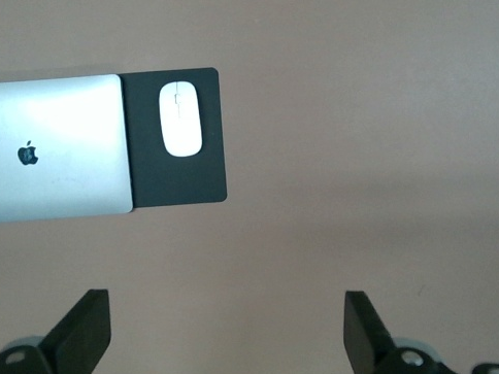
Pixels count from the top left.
If the photo were rotated 180 degrees, which side of the closed silver laptop at [23, 151] would the white oval mouse at [181, 119] be on, left or right?
left
Would a gripper starting at the left edge of the image have more or less risk of hitting the closed silver laptop at [23, 151] than one at the right edge?
more
